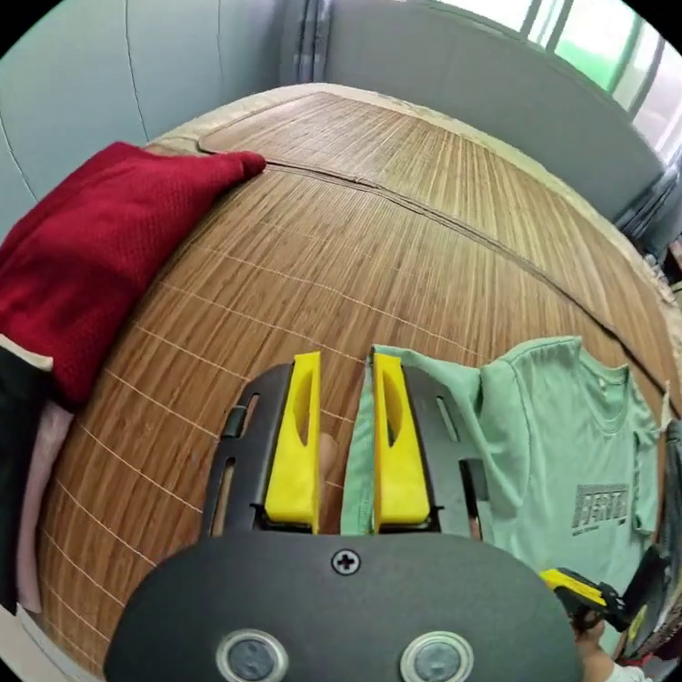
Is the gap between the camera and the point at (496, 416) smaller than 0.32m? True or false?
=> true
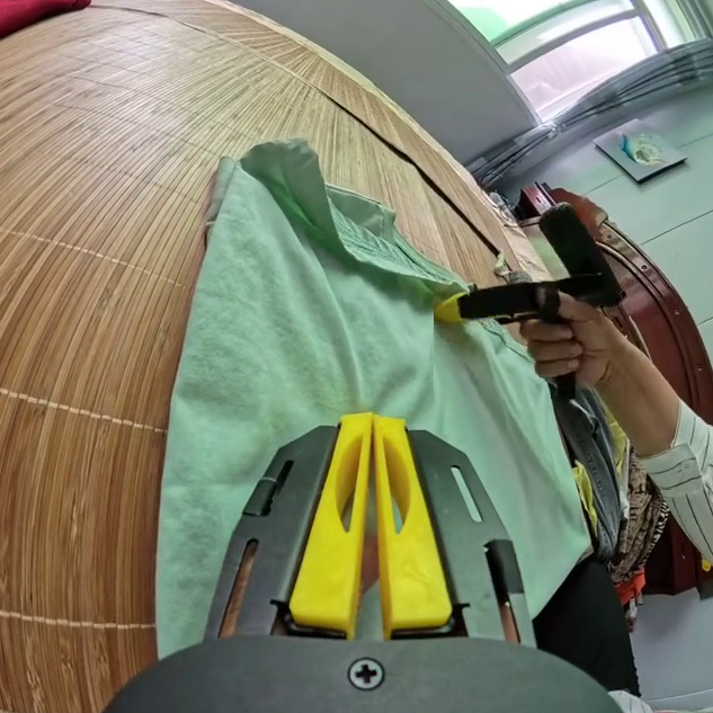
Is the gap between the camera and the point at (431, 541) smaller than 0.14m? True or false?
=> true
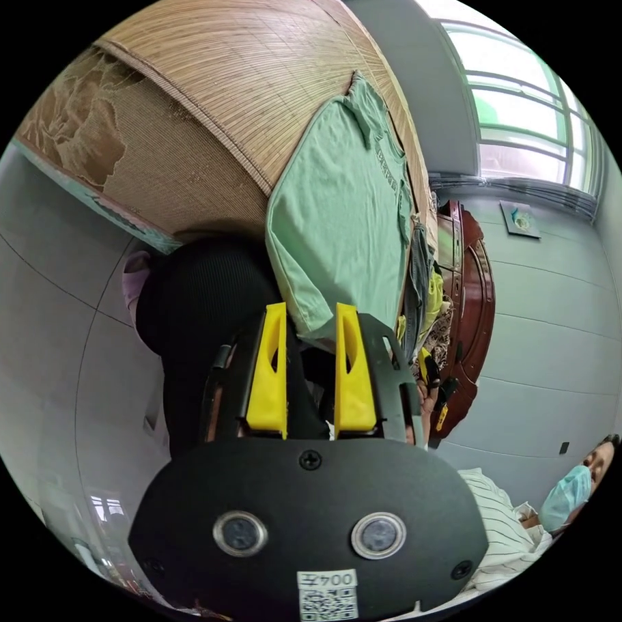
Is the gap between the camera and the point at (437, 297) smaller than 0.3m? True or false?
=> false
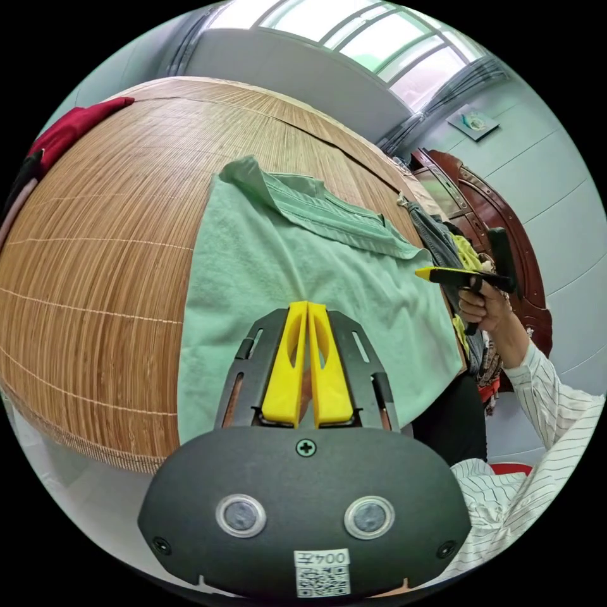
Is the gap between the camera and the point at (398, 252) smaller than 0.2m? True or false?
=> false
